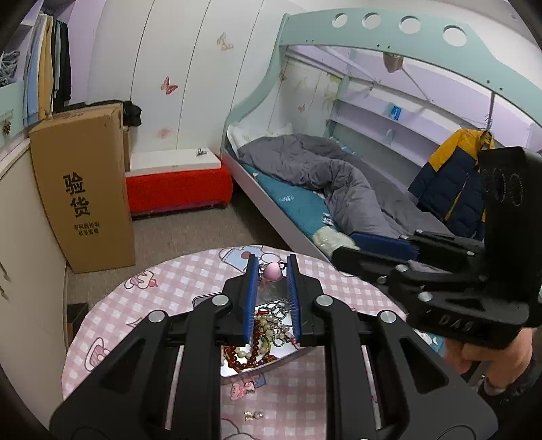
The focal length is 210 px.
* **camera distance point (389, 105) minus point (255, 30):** 0.32 meters
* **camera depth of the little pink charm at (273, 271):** 0.12 meters
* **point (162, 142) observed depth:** 1.34 meters
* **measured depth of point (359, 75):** 1.67 meters
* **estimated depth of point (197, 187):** 1.35 meters
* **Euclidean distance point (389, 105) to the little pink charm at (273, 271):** 1.94 meters
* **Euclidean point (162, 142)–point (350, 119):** 1.73 meters
